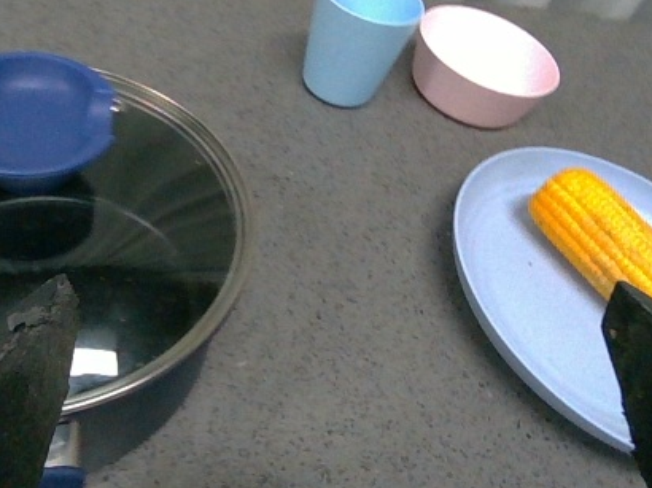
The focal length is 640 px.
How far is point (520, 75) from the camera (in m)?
0.532
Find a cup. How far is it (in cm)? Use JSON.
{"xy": [347, 56], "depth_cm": 44.3}
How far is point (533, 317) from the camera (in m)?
0.371
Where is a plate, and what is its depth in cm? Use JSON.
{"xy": [535, 304], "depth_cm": 37.8}
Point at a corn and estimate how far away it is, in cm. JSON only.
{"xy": [576, 209], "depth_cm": 38.0}
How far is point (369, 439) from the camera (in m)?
0.301
